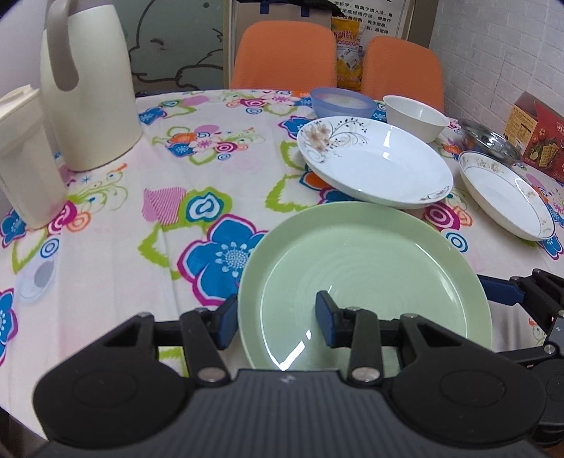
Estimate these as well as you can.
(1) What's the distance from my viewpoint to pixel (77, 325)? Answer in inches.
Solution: around 5.3 in
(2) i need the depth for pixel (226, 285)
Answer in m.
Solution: around 0.174 m
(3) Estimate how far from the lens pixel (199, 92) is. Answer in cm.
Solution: around 45.2 cm
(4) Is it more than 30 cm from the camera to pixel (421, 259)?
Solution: no
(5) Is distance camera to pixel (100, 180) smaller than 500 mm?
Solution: yes
